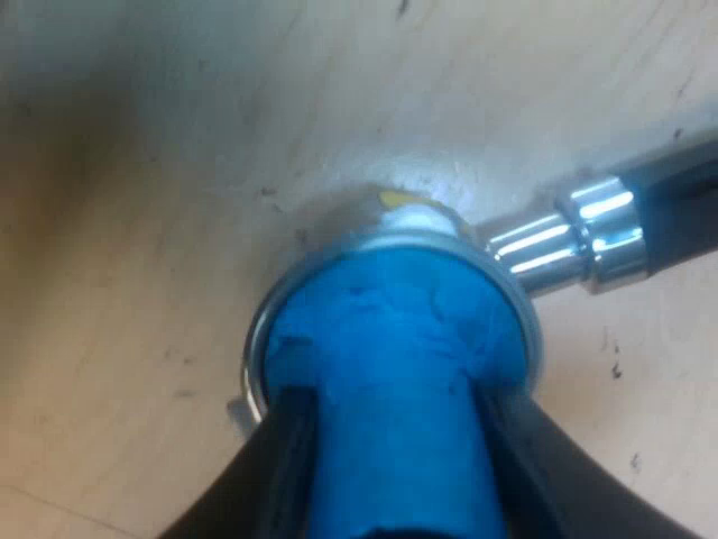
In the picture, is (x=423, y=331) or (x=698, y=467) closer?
(x=423, y=331)

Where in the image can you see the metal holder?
(370,219)

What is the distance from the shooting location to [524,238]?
0.163m

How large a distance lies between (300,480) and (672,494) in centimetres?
13.8

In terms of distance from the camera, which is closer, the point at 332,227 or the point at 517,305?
the point at 517,305

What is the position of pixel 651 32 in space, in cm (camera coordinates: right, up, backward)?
(6.8, 6.1, -16.4)

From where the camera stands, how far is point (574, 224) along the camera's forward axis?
6.26 inches

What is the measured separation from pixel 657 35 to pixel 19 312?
0.166 meters

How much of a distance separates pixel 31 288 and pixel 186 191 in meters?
0.043

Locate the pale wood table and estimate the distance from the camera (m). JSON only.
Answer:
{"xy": [135, 225], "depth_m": 0.162}

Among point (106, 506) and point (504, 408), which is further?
point (106, 506)

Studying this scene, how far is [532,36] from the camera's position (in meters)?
0.162

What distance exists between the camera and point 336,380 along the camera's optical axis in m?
0.106

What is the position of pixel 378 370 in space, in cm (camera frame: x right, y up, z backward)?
(0.2, -1.3, -10.4)

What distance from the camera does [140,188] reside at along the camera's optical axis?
0.160 metres

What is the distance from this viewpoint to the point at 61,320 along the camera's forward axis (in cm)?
16.4

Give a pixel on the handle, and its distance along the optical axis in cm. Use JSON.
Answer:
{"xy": [684, 191], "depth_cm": 15.7}

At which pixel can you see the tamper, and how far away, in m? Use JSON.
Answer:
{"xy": [393, 359], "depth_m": 0.106}

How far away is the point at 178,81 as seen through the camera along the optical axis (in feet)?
0.513

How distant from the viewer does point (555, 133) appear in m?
0.167

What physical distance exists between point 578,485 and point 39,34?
0.471 feet
